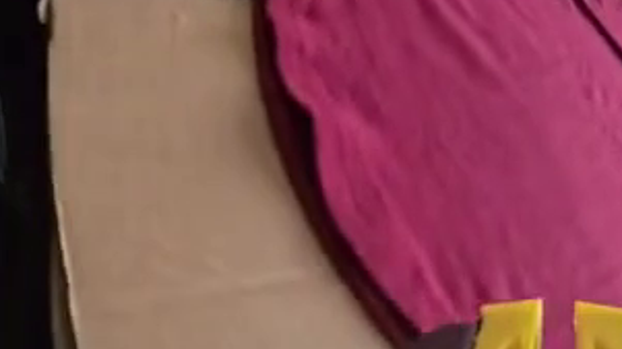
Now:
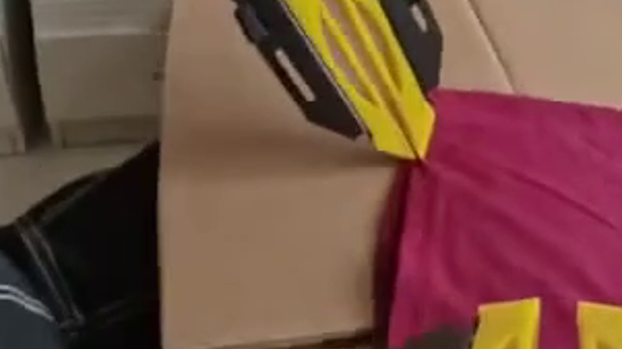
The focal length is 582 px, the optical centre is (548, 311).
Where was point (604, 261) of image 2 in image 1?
out of view
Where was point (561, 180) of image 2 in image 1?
out of view
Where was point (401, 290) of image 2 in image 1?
out of view
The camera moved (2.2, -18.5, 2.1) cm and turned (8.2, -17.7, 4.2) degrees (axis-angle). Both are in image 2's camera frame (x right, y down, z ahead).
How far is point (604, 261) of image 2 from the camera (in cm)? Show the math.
Same point in image 1: out of view, so can't triangulate
Estimated depth ≈ 53.8 cm
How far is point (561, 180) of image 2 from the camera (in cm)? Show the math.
Same point in image 1: out of view, so can't triangulate
Estimated depth ≈ 56.5 cm
